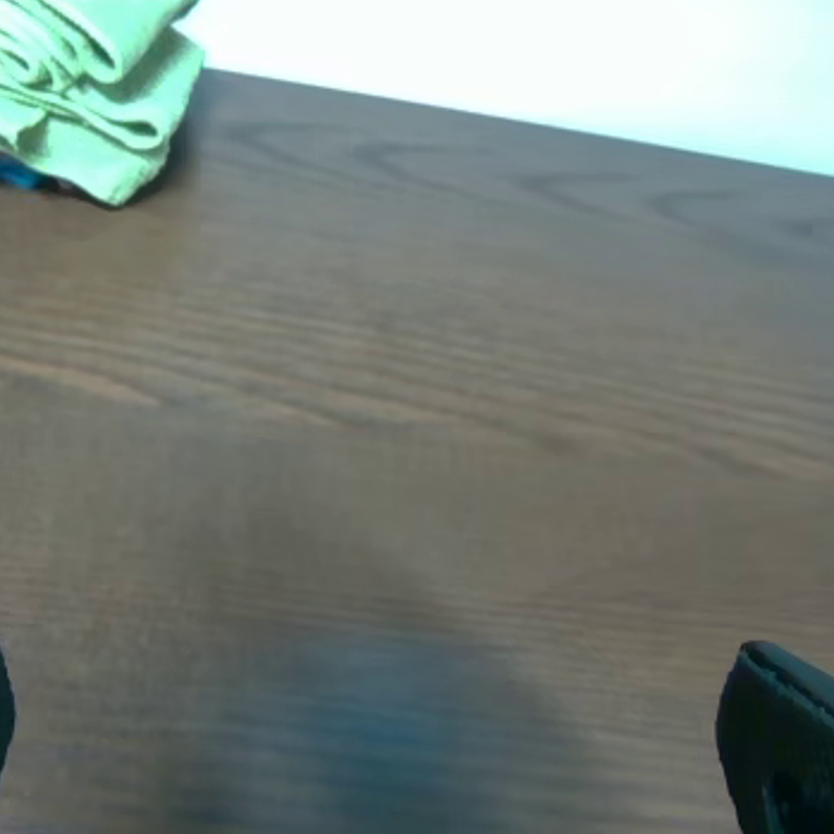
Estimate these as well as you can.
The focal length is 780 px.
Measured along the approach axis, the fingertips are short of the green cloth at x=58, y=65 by 324 mm.
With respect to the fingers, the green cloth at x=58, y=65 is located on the left.
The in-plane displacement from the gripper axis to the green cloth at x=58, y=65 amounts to 142 mm left and 56 mm up.
